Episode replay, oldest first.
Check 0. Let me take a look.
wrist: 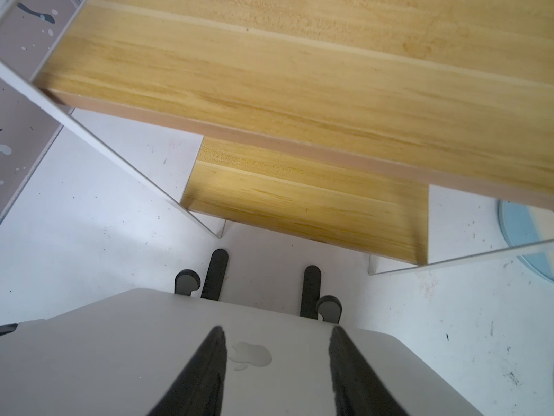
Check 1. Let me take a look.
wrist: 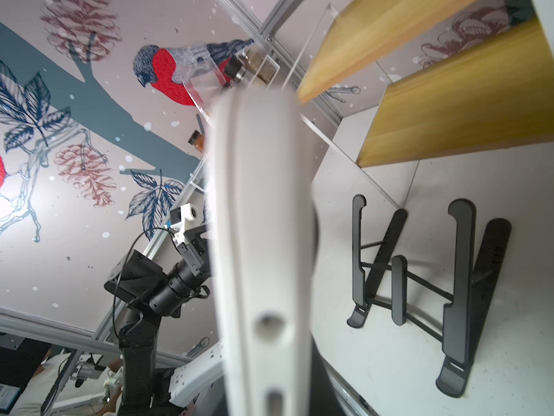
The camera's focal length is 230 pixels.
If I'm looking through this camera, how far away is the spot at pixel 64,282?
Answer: Somewhere near 60.2 centimeters.
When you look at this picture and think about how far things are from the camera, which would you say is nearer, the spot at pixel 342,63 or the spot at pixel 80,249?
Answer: The spot at pixel 342,63, by the look of it.
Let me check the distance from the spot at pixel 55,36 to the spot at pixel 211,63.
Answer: My estimate is 36.4 centimeters.
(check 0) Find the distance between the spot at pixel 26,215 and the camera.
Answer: Maybe 42.7 centimeters.
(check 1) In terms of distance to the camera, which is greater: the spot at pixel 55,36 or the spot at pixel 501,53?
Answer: The spot at pixel 55,36, I'd say.
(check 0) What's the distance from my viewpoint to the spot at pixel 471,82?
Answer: 11.8 centimeters, roughly.
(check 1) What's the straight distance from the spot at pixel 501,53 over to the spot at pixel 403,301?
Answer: 36.5 centimeters
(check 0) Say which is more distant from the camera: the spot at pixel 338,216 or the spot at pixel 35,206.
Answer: The spot at pixel 35,206 is deeper.
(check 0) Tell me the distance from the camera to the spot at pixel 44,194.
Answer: Estimated at 44.0 centimeters.
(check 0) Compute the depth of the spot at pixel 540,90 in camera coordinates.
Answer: About 11.7 centimeters.
